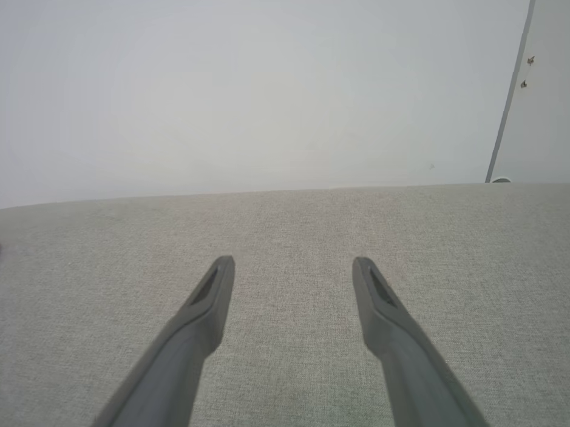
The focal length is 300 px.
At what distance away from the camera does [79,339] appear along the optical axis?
232 millimetres

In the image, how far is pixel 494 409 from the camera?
15.0cm

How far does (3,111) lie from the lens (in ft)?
1.966

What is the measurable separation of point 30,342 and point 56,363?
0.148ft

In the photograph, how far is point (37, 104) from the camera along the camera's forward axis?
0.587m

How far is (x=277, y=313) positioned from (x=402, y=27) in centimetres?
48.8

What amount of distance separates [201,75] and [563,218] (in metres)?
0.553

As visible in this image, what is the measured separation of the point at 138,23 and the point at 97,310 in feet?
1.573

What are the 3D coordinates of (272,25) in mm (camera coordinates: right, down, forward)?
(-19, -300, 498)

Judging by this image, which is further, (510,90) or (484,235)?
(510,90)

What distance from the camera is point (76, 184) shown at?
656mm

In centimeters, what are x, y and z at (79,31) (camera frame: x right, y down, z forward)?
(-35.1, -31.1, 52.7)

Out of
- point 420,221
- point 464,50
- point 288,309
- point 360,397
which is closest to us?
point 360,397

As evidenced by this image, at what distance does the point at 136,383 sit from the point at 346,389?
14.7 cm

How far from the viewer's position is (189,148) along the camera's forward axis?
1.967 ft

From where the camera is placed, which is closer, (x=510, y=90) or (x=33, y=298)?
(x=33, y=298)

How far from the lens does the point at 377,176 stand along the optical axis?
0.589 m

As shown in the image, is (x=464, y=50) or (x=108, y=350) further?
(x=464, y=50)

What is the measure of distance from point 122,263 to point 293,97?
38.8cm

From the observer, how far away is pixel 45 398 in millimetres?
191

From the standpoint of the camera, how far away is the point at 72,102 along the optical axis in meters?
0.580

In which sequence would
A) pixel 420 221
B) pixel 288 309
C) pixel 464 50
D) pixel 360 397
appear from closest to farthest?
pixel 360 397, pixel 288 309, pixel 420 221, pixel 464 50

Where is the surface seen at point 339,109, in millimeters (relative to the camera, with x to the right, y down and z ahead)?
(96, -184, 544)
